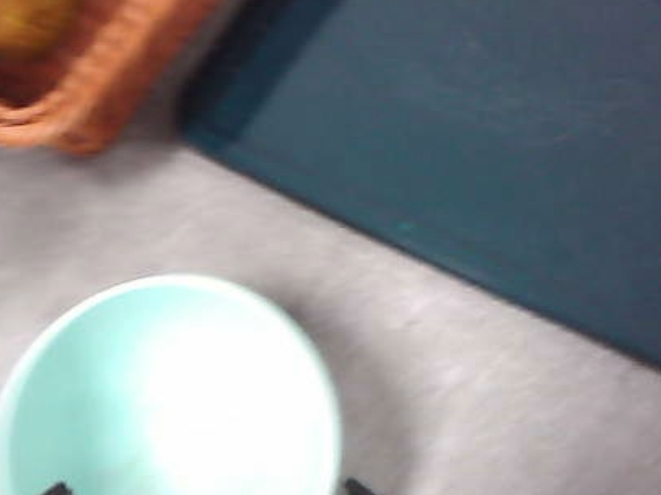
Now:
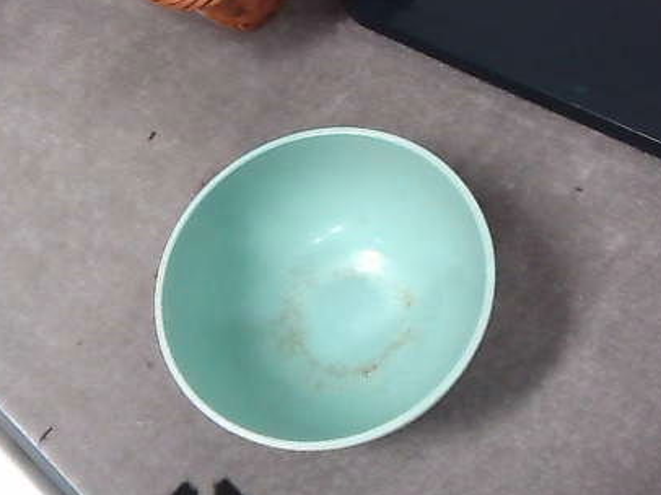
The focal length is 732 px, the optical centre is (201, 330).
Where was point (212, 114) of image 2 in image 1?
[54, 242]
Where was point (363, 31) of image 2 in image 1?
[201, 161]
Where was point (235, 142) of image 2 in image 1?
[78, 271]
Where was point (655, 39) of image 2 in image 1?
[470, 176]
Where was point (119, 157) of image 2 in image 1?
out of view
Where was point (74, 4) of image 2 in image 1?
out of view
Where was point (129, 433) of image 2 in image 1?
out of view
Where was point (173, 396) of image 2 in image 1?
out of view
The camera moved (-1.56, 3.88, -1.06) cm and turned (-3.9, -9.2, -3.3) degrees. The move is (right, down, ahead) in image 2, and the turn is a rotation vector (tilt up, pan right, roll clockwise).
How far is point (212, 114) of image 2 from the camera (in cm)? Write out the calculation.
Match in image 1: (54, 242)
Lens distortion: small
With the camera's turn undone = (54, 242) rotated by (3.9, 9.2, 3.3) degrees = (179, 188)
Parallax in y = 188 - 114 = 74 px
Pixels from centre = 188 - 330 = -142 px
Depth = (focal length · move down - pixels from centre · move ahead) / parallax = (732 · 3.88 - (-142) · (-1.06)) / 74 = (2840.16 - 150.52) / 74 = 2689.64 / 74 = 36.3 cm
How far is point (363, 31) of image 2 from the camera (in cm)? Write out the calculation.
Match in image 1: (201, 161)
Lens distortion: small
With the camera's turn undone = (201, 161) rotated by (3.9, 9.2, 3.3) degrees = (332, 108)
Parallax in y = 108 - 31 = 77 px
Pixels from centre = 108 - 330 = -222 px
Depth = (focal length · move down - pixels from centre · move ahead) / parallax = (732 · 3.88 - (-222) · (-1.06)) / 77 = (2840.16 - 235.32) / 77 = 2604.84 / 77 = 33.8 cm
